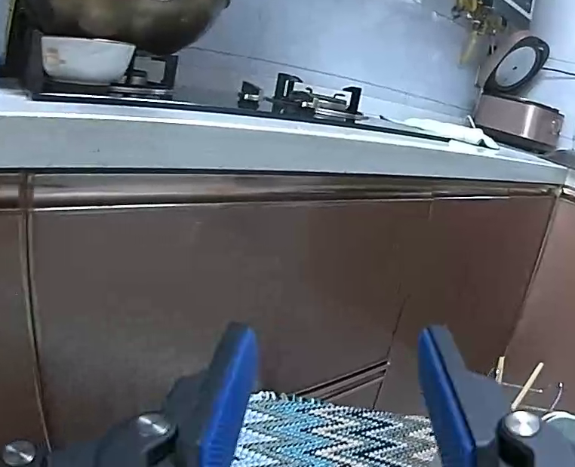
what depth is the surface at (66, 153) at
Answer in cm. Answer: Close to 34.8 centimetres.
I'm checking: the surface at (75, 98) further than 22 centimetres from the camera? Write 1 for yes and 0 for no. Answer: 1
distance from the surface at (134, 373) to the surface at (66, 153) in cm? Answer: The distance is about 25.2 centimetres.
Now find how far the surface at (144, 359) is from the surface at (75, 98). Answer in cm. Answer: My estimate is 28.2 centimetres.
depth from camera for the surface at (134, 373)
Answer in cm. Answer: About 47.6 centimetres.
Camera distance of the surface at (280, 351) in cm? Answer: That's 60.8 centimetres.
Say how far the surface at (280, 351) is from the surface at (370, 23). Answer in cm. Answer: roughly 99.2 centimetres
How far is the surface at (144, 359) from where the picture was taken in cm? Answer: It's about 47.9 centimetres away.
